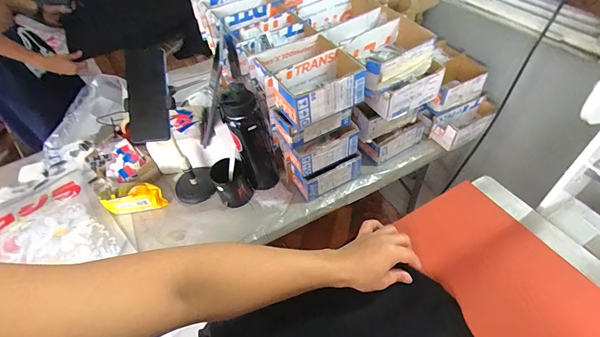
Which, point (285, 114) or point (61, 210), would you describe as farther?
point (61, 210)

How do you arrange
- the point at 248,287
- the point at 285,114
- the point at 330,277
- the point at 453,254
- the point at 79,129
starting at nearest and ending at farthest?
the point at 248,287 < the point at 330,277 < the point at 453,254 < the point at 285,114 < the point at 79,129

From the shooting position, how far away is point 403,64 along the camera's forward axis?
64.4cm

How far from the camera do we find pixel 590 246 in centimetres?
67.5

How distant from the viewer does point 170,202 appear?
0.83 m

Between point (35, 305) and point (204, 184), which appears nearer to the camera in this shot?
point (35, 305)

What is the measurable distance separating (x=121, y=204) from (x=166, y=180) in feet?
0.45

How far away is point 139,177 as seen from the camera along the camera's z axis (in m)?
0.83

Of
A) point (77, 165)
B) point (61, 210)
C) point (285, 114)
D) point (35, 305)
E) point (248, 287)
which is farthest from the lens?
point (77, 165)

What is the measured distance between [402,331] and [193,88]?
105.1 cm

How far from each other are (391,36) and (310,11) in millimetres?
206

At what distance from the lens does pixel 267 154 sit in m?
0.79

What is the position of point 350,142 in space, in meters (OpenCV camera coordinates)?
(0.115, -0.058, 0.732)

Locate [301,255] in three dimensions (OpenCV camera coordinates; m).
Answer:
(0.002, 0.117, 0.436)

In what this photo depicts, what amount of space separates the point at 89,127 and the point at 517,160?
1.39 m

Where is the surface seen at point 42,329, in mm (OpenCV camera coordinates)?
(-173, 109, 219)

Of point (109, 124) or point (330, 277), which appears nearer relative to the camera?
point (330, 277)

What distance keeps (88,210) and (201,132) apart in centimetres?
34.3

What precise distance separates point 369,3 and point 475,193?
21.29 inches

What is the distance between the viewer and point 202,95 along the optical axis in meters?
1.10

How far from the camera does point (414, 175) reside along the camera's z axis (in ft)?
3.85

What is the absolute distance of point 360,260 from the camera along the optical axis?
0.45 m

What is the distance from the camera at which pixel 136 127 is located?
94.4cm
